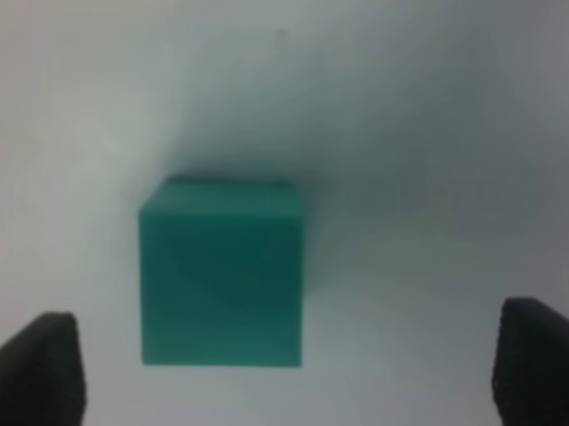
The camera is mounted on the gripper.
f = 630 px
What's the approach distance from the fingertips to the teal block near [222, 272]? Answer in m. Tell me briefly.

Roughly 0.034 m ahead of the tips.

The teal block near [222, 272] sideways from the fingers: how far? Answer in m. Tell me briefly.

Around 0.011 m left.

